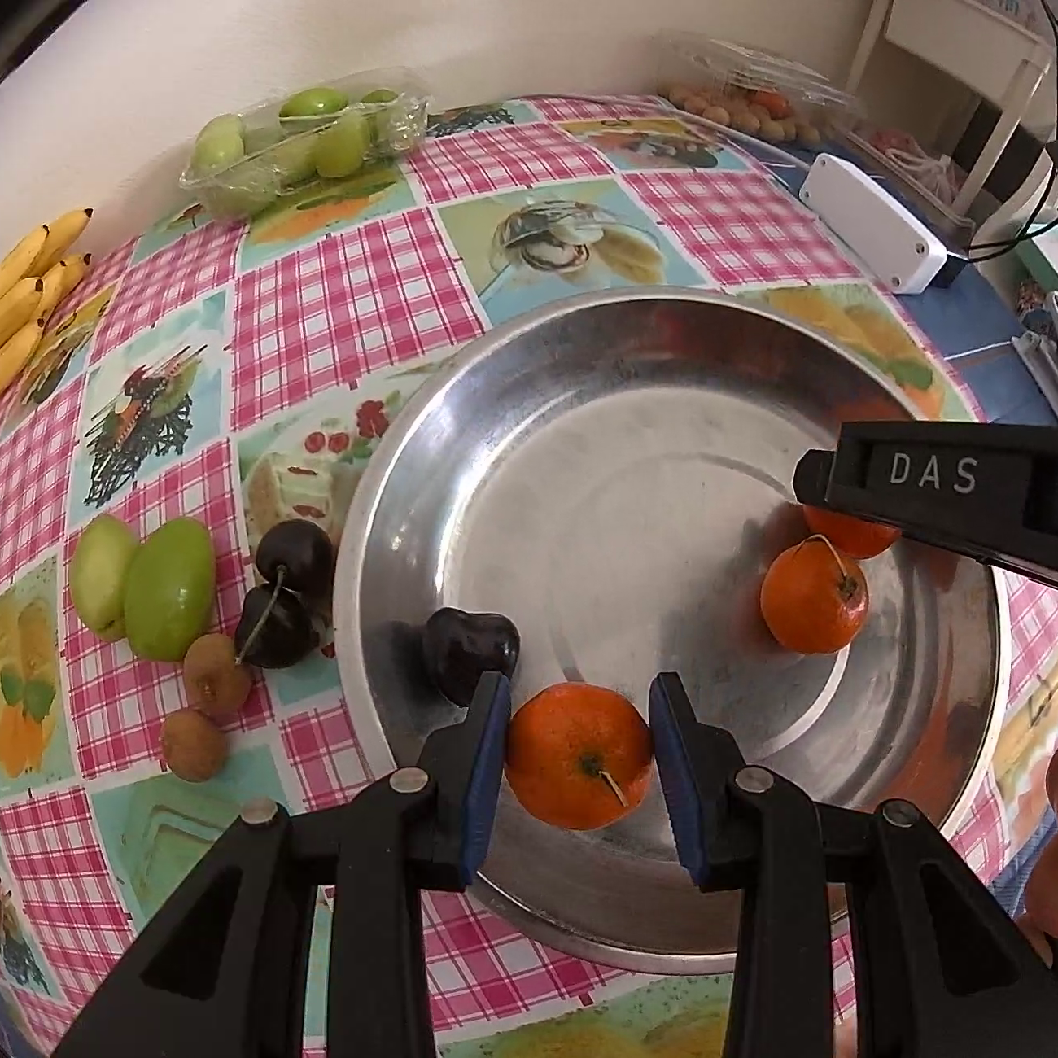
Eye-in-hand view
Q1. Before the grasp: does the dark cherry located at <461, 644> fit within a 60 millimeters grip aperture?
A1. Yep.

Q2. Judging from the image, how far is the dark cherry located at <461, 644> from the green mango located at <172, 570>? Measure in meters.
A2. 0.109

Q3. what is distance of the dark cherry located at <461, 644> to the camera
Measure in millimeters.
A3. 136

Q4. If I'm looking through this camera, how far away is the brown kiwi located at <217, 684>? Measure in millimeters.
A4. 128

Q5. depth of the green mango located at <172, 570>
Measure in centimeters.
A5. 13.1

